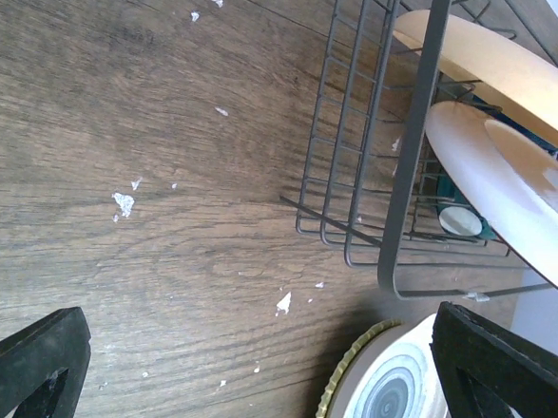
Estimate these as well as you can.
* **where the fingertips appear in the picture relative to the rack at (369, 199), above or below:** below
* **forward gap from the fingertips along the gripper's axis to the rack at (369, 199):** 10.1 inches
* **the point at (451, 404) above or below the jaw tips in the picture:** below
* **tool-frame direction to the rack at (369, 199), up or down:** down
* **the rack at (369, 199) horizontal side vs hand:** right
